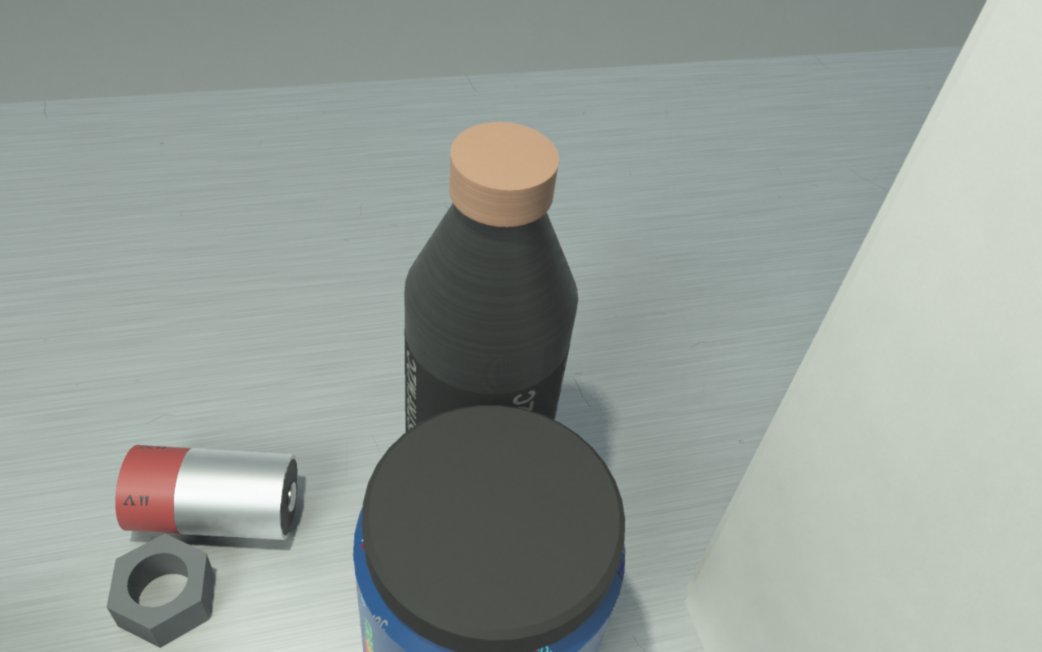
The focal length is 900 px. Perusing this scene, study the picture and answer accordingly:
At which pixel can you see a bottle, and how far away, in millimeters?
(491, 284), 258 millimeters

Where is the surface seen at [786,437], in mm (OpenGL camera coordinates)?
(77, -32, -261)

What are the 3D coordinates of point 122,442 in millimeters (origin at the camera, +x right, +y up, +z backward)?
(-169, -50, -380)

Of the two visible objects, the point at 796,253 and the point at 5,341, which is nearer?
the point at 5,341

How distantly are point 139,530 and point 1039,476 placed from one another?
30.1cm

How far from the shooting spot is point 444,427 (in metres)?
0.268

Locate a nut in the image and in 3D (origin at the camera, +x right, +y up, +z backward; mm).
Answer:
[150, 569], at (-139, -91, -336)

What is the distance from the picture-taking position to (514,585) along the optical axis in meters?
0.237

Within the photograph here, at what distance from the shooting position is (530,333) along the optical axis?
0.268m

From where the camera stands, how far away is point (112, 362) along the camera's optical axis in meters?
0.407

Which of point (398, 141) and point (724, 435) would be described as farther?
point (398, 141)

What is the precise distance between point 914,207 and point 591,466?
0.116 meters

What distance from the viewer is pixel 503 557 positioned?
24.2 centimetres

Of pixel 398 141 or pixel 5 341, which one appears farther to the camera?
pixel 398 141

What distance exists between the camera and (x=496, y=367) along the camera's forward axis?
272 millimetres

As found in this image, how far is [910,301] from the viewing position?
20.0cm

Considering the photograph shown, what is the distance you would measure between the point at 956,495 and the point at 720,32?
7.218 feet

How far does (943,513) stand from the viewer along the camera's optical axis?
0.201m

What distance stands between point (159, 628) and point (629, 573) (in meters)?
0.177
